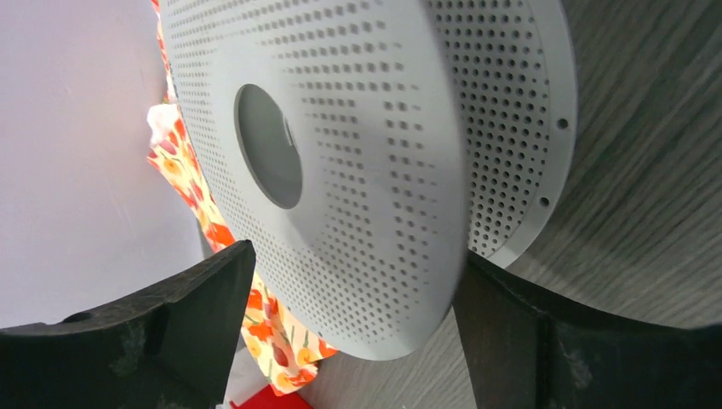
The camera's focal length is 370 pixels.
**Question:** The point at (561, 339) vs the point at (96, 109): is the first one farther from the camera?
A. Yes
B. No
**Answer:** B

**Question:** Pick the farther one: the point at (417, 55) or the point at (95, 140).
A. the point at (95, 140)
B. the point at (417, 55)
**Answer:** A

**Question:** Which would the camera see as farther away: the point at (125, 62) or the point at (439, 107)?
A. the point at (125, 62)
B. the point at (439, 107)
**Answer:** A

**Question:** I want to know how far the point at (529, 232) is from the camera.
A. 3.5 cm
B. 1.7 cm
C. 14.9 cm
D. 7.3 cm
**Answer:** C

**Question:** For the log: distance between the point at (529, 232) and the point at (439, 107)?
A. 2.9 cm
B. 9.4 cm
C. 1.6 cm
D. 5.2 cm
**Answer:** B

